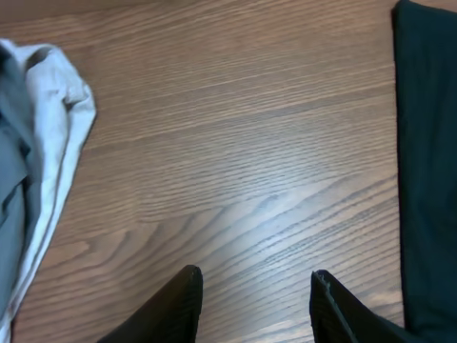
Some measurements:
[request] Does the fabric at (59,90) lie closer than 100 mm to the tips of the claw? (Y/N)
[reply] N
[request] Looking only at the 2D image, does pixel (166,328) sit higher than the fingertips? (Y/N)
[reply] N
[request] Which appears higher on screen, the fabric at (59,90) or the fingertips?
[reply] the fabric at (59,90)
